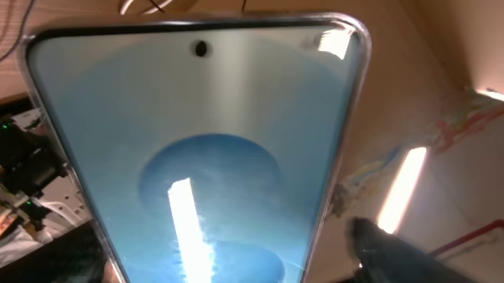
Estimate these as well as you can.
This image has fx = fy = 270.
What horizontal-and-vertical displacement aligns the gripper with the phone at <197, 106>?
Left: 0.3 inches and up: 1.9 inches
